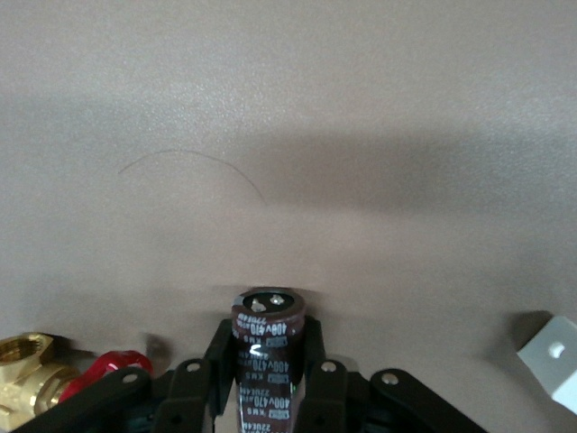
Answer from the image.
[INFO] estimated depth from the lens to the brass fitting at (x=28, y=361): 15.3 cm
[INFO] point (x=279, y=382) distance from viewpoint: 13.4 cm
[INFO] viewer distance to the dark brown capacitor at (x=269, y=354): 13.2 cm
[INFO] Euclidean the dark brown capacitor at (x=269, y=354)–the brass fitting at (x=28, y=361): 11.0 cm
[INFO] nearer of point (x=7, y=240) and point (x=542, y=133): Point (x=542, y=133)
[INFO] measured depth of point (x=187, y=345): 16.6 cm
